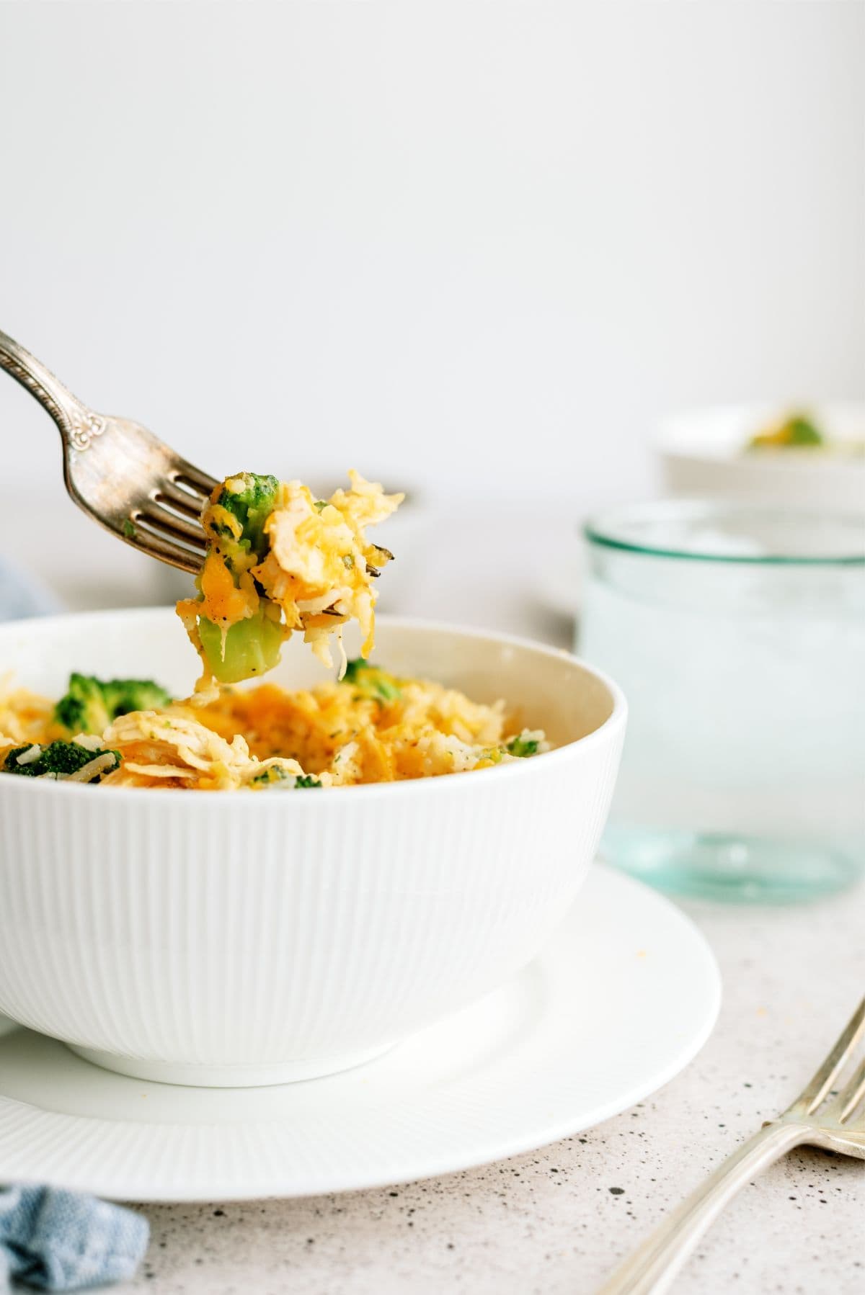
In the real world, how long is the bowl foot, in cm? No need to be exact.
6 cm

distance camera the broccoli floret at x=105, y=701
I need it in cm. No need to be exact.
47 cm

